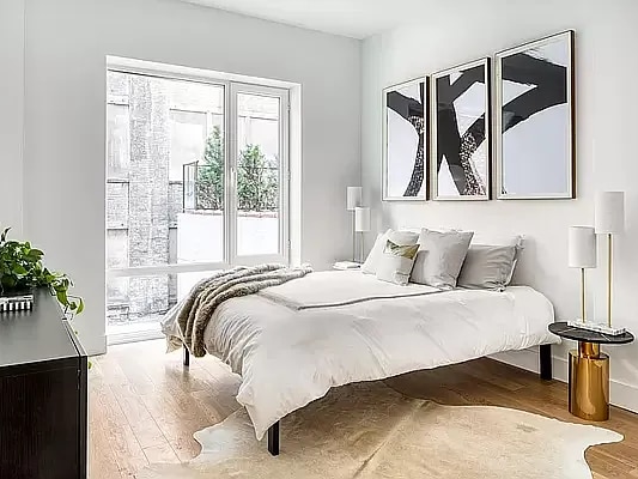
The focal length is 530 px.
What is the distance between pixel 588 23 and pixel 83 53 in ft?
11.9

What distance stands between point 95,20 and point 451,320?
350 centimetres

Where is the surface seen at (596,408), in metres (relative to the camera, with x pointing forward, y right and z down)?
(3.00, 1.54, 0.94)

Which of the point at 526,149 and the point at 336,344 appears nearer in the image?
the point at 336,344

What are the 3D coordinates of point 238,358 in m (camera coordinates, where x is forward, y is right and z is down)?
(2.70, -0.41, 0.61)

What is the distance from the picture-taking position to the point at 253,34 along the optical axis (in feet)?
16.0

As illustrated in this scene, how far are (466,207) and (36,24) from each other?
11.8 feet

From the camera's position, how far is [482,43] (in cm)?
422

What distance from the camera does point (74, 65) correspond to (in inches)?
161

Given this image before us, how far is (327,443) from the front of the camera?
2633 mm

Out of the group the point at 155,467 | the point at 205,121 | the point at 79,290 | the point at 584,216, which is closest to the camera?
the point at 155,467

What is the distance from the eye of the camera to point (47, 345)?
157 centimetres

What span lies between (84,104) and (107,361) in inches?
79.0

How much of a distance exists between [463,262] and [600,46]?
163 centimetres

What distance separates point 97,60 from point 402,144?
8.97 feet

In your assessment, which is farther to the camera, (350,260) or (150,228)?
(350,260)

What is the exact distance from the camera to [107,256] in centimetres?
450

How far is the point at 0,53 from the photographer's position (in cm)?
366

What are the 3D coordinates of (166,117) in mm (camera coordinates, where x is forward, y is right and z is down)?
(4769, -1372, -1096)

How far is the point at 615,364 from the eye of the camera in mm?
3339

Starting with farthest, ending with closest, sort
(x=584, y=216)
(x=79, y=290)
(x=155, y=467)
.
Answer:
(x=79, y=290)
(x=584, y=216)
(x=155, y=467)

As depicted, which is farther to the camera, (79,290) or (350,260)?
(350,260)

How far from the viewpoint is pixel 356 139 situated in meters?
5.62
